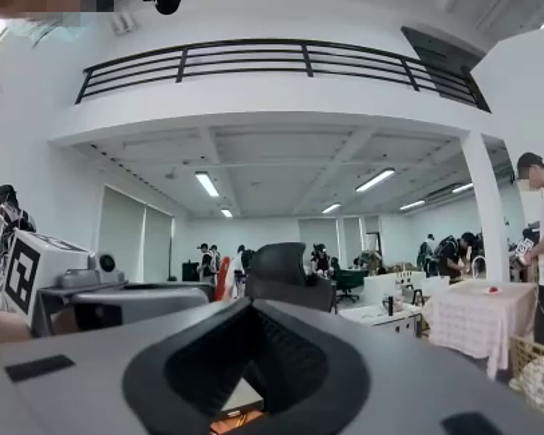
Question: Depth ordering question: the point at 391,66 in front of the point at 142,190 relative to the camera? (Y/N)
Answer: Y.

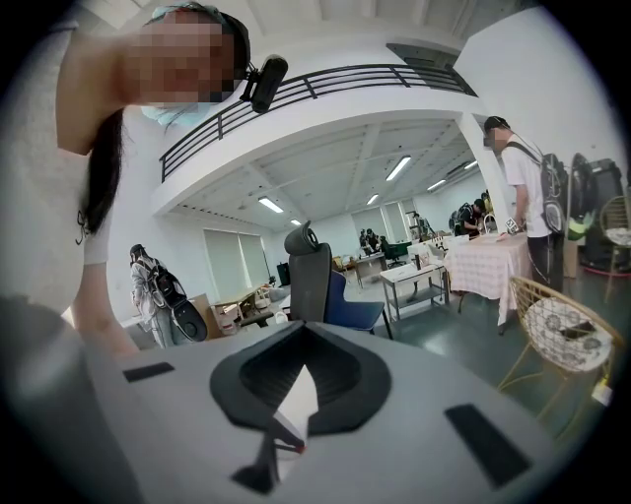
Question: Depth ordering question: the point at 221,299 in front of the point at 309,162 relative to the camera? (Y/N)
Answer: N.

